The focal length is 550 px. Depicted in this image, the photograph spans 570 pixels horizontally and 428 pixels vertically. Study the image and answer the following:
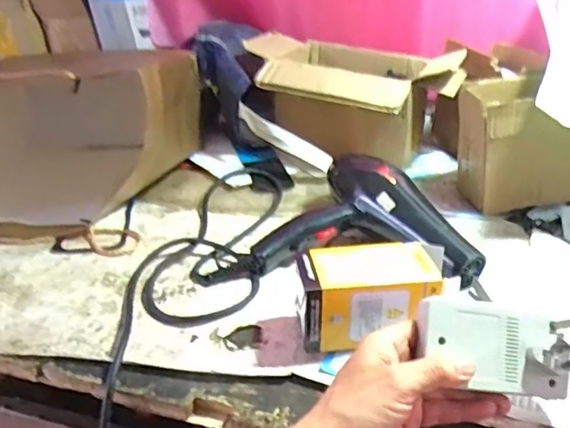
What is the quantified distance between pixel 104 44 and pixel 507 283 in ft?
2.472

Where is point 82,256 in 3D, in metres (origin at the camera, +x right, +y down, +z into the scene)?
(-0.224, 0.048, 0.650)

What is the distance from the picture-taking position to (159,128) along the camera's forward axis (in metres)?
0.672

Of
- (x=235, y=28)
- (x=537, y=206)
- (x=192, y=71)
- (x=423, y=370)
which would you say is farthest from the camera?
(x=235, y=28)

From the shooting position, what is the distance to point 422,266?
479 mm

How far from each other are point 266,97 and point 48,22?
1.453 ft

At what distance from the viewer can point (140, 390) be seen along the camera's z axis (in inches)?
18.04

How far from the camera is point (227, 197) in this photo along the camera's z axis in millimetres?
753

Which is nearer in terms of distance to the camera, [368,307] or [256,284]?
[368,307]

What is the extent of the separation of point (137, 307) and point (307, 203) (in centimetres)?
27.9

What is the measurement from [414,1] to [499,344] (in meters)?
0.637

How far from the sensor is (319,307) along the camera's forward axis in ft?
1.482

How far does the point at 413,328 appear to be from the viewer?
408 millimetres

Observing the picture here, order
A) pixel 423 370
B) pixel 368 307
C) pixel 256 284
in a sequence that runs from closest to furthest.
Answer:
pixel 423 370 → pixel 368 307 → pixel 256 284

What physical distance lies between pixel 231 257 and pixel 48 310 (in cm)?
17.9

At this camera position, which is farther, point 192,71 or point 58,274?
point 192,71

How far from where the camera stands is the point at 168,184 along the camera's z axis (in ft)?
2.639

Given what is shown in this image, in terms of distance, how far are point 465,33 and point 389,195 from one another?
422 mm

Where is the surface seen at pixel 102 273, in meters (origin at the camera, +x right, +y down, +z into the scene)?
(-0.192, 0.064, 0.613)

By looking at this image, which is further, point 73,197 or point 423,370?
point 73,197

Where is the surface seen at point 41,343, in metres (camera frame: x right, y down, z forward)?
(-0.212, 0.114, 0.513)

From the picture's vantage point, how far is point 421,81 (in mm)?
735

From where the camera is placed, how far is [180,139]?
80.9 cm
